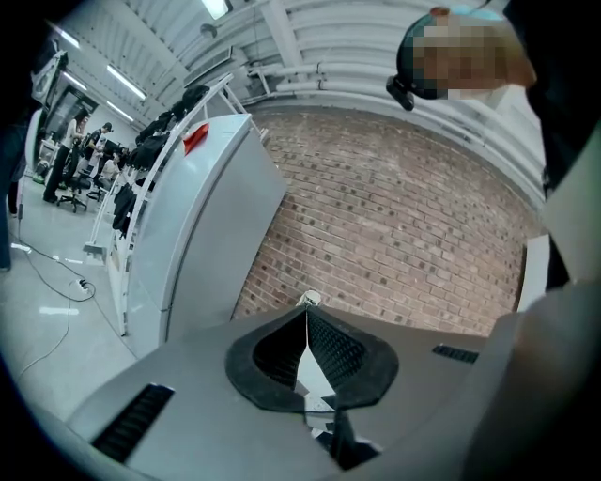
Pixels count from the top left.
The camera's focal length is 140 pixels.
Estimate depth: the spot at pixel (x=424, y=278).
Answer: Roughly 67.3 cm.
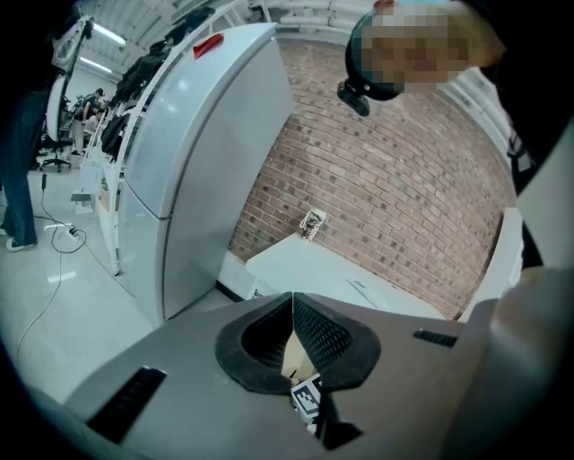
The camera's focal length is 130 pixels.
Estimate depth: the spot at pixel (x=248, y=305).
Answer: Roughly 8.3 cm.
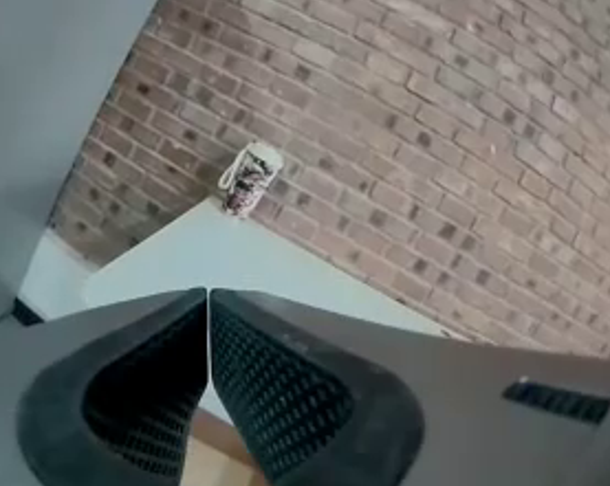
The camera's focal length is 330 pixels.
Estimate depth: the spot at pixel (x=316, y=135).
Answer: Roughly 81.7 cm.
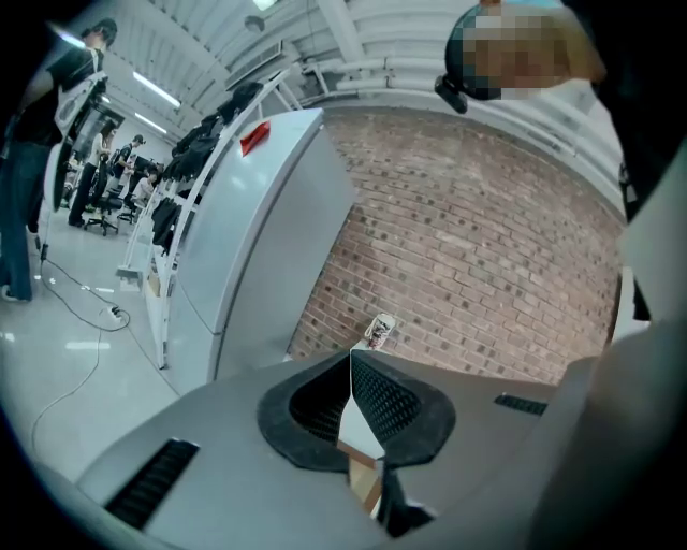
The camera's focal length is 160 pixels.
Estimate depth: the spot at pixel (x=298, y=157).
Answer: Roughly 45.7 cm.
